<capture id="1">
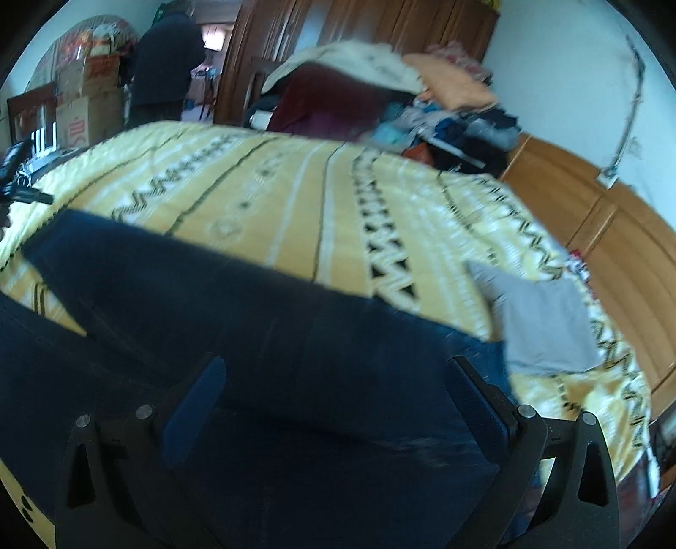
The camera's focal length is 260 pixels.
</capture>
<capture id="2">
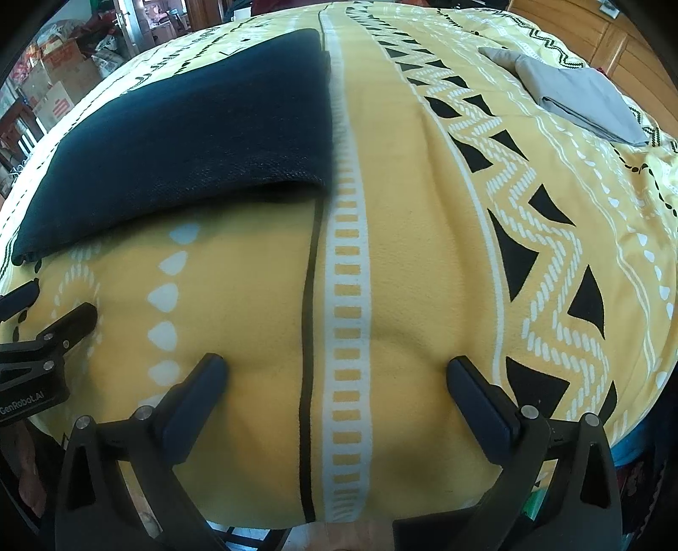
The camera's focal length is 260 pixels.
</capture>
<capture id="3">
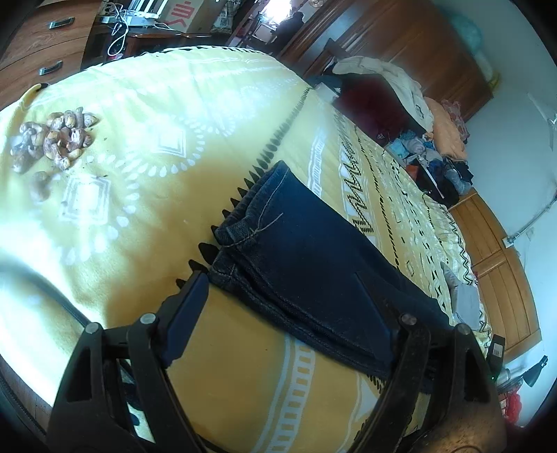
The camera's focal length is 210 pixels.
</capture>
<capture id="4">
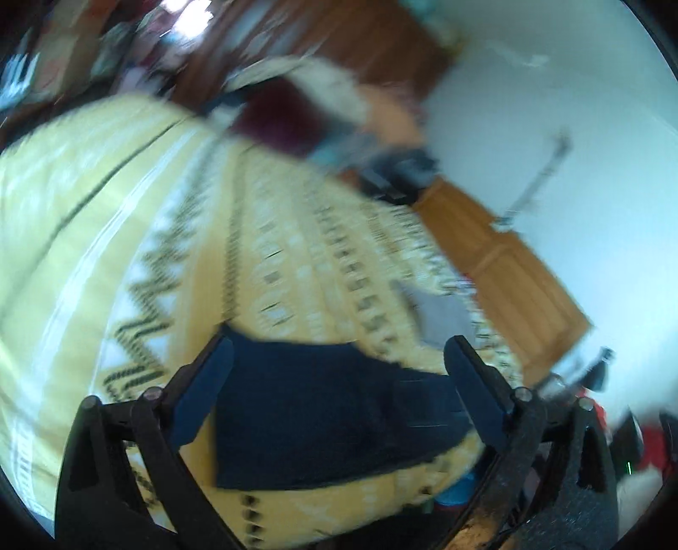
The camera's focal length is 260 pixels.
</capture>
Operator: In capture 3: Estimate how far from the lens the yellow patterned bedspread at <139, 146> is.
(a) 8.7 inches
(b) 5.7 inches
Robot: (b)
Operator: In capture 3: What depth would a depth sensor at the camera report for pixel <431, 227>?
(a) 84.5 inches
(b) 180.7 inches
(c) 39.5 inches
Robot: (c)
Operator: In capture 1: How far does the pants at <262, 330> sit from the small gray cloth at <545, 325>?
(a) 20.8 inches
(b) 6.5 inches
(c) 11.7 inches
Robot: (a)
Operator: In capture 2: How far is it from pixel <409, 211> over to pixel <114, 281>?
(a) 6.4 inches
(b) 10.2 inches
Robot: (a)
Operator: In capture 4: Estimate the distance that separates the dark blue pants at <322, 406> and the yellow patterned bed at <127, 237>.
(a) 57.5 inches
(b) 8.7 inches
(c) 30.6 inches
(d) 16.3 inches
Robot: (d)
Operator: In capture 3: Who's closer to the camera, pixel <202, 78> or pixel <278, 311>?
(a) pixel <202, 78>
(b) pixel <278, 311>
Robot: (b)
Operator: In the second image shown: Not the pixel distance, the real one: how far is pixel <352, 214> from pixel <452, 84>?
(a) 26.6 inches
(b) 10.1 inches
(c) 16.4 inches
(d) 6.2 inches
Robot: (b)
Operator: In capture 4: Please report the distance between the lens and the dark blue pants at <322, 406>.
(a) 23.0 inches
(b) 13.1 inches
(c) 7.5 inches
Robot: (b)
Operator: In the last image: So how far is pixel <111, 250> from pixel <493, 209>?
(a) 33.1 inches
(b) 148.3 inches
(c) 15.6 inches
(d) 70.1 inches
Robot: (d)
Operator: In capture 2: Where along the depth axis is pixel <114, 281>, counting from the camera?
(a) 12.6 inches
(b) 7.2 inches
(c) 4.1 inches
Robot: (c)
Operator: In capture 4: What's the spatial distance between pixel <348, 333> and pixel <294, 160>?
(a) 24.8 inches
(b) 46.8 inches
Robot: (b)
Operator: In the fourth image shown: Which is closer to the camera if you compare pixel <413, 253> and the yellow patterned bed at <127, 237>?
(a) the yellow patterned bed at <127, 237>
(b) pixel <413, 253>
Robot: (a)
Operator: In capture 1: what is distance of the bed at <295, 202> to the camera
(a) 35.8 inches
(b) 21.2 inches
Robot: (b)
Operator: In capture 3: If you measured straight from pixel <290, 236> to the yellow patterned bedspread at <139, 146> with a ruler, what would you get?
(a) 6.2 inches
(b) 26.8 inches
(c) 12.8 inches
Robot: (a)
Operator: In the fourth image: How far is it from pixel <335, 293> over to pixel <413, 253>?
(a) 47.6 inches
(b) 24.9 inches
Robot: (b)
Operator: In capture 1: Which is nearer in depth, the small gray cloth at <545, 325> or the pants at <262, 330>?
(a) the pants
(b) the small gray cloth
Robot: (a)
